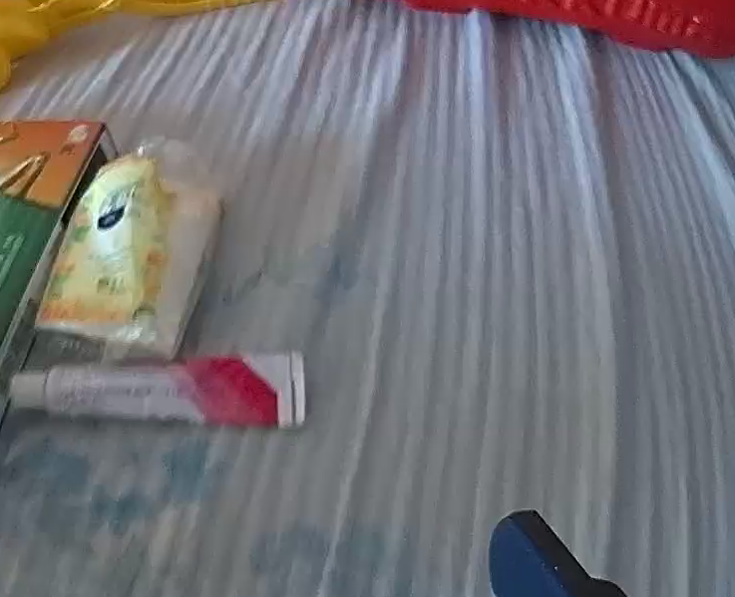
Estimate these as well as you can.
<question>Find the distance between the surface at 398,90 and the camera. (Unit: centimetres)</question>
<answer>28.2 centimetres</answer>
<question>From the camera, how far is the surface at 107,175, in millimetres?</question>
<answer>209 millimetres</answer>
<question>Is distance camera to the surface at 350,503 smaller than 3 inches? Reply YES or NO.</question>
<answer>NO</answer>
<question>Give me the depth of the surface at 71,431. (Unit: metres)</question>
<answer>0.178 metres</answer>
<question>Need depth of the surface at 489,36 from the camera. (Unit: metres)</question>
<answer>0.315 metres</answer>
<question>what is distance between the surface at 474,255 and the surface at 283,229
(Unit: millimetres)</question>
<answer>72 millimetres</answer>
